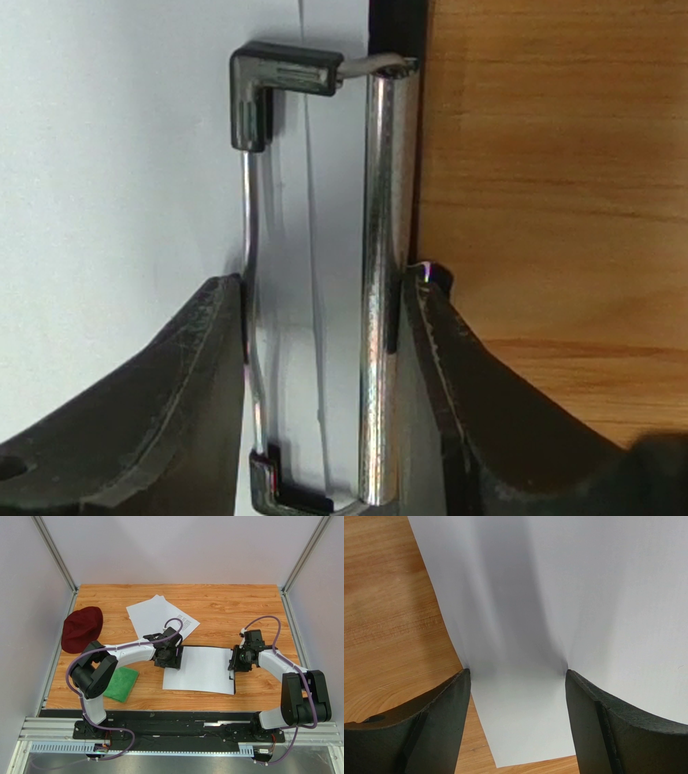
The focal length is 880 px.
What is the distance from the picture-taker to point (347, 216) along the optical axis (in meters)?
0.15

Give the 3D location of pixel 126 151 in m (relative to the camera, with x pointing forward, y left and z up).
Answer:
(0.151, 0.038, 0.019)

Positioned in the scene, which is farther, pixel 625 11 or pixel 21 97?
pixel 21 97

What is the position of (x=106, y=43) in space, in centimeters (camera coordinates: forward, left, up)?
(14.0, 3.9, 3.5)

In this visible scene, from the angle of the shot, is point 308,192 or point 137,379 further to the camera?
point 308,192

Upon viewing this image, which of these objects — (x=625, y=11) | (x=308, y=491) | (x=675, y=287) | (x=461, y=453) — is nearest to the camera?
(x=461, y=453)

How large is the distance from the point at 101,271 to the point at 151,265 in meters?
0.01

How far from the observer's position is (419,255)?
0.15 metres

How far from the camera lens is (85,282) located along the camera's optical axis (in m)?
0.17

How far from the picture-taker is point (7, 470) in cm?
7.3

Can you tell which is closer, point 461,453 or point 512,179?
point 461,453

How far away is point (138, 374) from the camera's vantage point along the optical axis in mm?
100

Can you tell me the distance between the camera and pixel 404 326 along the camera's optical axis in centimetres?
11.9

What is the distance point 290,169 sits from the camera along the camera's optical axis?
0.473 feet

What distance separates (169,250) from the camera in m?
0.16

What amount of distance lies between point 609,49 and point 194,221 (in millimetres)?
75

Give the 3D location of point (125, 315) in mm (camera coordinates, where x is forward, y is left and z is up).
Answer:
(173, 43, -11)

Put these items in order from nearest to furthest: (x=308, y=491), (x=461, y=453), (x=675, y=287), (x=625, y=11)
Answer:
(x=461, y=453), (x=625, y=11), (x=675, y=287), (x=308, y=491)

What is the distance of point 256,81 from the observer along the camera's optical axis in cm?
13.2

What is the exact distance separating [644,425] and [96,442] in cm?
10.9

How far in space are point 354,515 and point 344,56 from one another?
99 millimetres

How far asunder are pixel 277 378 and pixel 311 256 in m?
0.03

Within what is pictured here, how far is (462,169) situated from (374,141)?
0.62 inches
